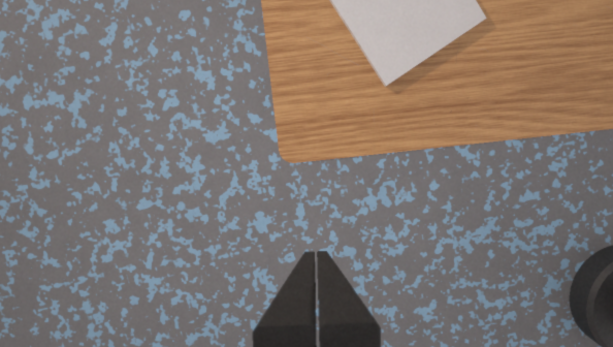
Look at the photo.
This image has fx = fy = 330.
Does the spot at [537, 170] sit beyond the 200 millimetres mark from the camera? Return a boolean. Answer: True
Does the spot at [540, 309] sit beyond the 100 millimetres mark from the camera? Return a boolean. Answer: True
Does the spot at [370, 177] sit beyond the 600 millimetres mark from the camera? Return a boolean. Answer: False
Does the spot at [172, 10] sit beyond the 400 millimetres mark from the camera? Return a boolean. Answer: False
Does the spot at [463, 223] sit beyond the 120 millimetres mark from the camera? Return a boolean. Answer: True
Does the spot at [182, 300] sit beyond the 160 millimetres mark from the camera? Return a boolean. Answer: True
